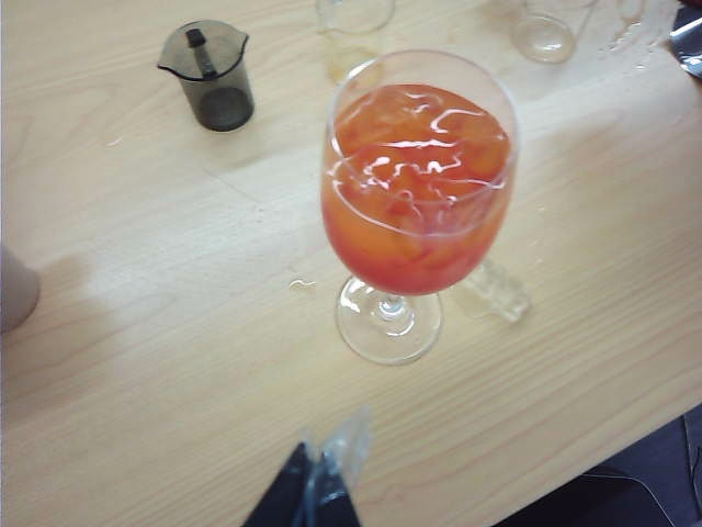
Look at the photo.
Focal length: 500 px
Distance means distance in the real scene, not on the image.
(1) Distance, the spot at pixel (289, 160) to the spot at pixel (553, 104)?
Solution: 8.9 in
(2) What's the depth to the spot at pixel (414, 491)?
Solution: 11.8 in
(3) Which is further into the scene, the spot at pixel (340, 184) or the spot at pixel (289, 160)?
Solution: the spot at pixel (289, 160)
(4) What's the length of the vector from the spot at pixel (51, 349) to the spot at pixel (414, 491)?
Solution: 9.9 in
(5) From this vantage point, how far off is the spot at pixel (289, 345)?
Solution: 13.2 in
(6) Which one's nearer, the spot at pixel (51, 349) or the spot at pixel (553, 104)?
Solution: the spot at pixel (51, 349)
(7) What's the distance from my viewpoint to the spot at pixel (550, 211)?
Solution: 14.9 in
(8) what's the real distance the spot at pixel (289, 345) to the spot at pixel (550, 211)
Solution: 8.6 in
